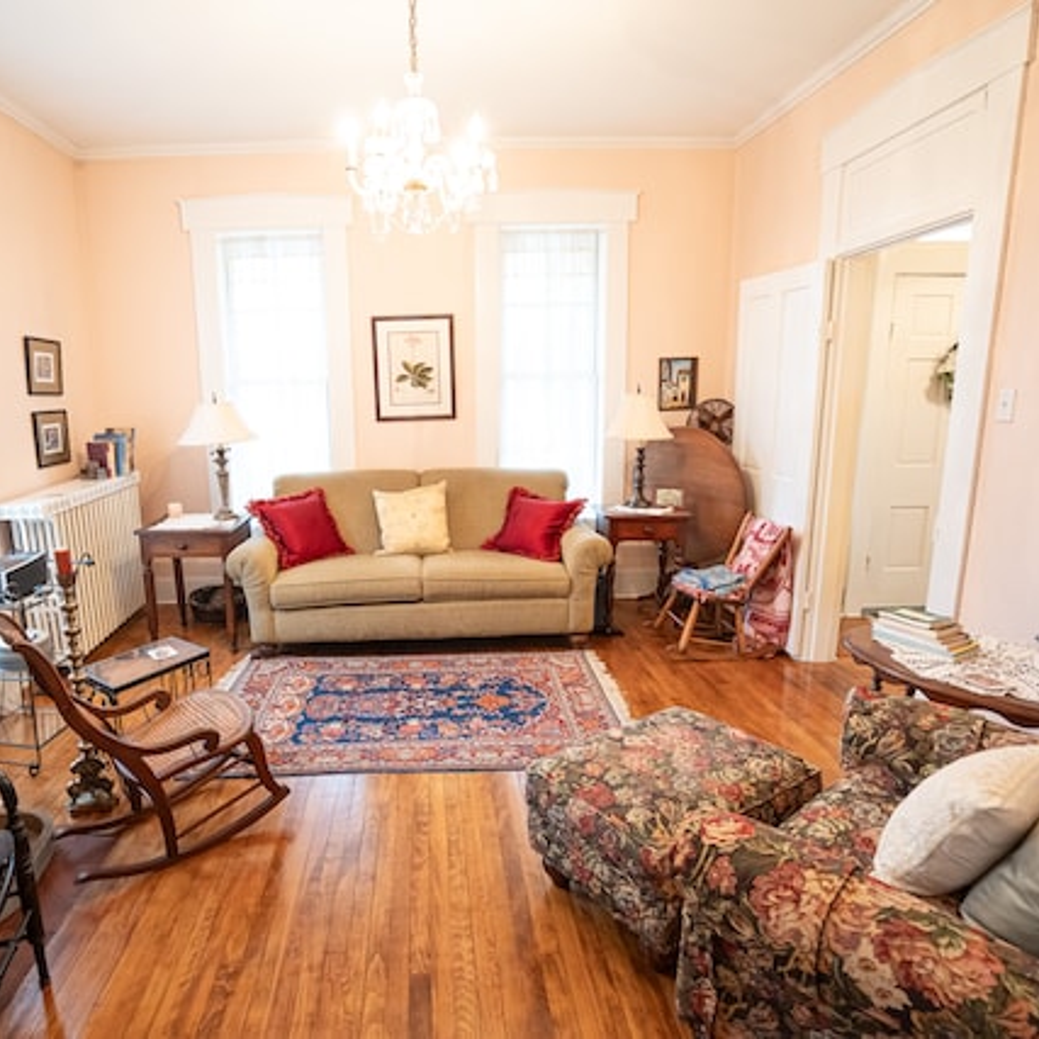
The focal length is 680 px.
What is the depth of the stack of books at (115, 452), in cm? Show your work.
Edges: (111, 427), (110, 476)
Actual span ≈ 29.9 cm
Apparent span = √((111 − 110)² + (476 − 427)²) = 49 px
Distance = focal length × actual span / apparent span = 680 × 29.9 / 49 = 414.9 cm
